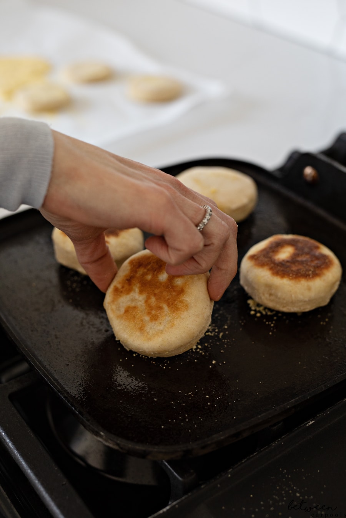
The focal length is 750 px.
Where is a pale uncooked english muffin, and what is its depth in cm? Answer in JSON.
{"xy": [157, 307], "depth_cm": 57.3}
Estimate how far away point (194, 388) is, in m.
0.548
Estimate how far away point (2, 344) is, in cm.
64.6
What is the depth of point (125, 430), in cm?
51.6
